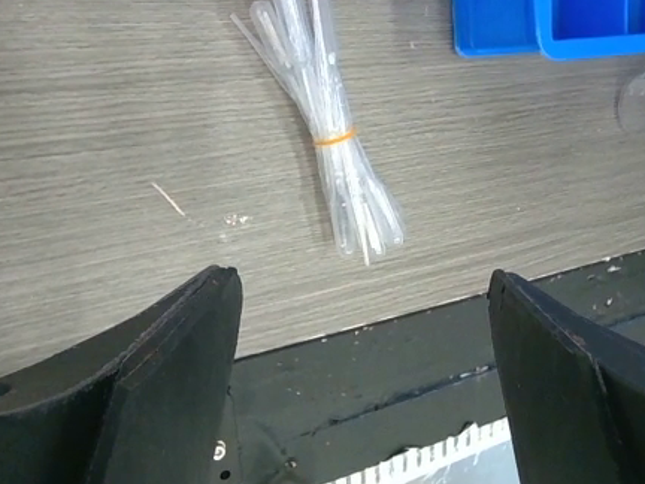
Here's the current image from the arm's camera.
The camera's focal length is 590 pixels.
I want to know how far point 415,174 is from the camera. (Unit: centimetres) About 37.0 cm from the camera.
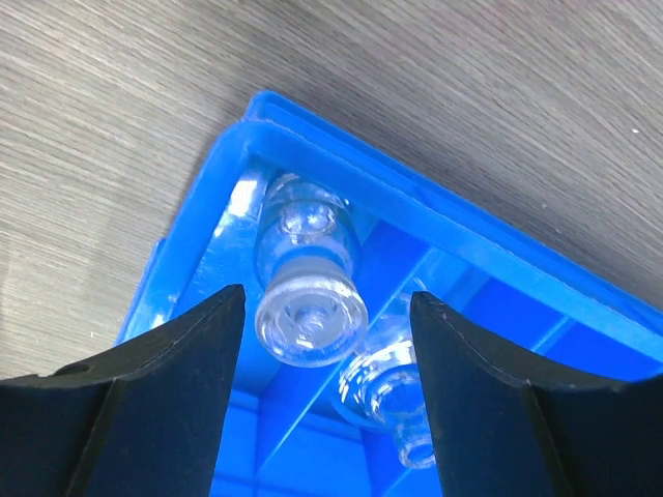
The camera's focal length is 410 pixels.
I want to know how far point 620,176 is from the camera. (Unit: centimetres) About 22.6 cm from the camera.
